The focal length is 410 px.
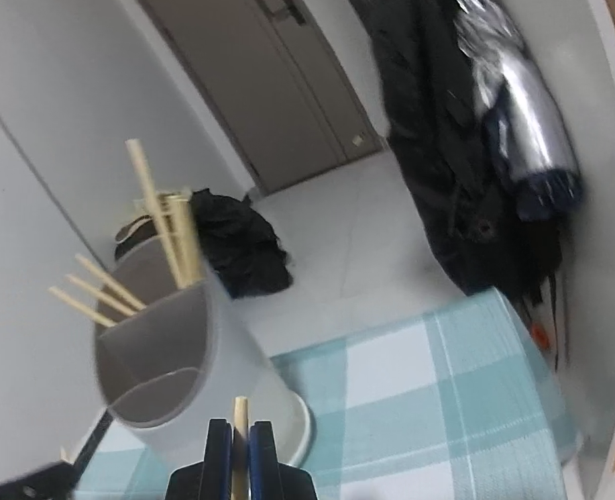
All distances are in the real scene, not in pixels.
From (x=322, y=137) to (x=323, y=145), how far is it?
51 mm

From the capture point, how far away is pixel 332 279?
1.371 metres

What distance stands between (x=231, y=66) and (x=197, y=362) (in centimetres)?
239.8

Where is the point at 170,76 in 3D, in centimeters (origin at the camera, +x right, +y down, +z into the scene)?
(-78.7, -110.4, 230.2)

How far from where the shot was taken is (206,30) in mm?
2204

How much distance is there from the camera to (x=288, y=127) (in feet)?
8.116

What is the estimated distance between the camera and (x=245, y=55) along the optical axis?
89.25 inches

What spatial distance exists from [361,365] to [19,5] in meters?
2.044

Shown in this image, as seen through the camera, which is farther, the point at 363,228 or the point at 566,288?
the point at 363,228

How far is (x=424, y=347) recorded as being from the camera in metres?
0.318

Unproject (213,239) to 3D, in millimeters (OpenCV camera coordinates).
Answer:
(-309, -36, 1353)

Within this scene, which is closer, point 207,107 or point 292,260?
point 292,260

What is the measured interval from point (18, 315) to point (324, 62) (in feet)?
6.595

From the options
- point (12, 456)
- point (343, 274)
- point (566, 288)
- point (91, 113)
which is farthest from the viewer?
point (91, 113)

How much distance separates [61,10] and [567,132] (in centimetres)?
218.8

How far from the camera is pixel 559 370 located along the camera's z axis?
58.3 centimetres

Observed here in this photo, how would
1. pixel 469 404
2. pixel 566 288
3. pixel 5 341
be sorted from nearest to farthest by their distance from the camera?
pixel 469 404 < pixel 566 288 < pixel 5 341

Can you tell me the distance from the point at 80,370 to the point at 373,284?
94.6 centimetres

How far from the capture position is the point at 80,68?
1.574 m

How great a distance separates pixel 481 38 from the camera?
33.1 cm

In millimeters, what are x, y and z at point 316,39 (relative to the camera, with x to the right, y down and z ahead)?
(94, -1211, 2156)

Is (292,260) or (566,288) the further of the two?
(292,260)

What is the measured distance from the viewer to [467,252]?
440mm
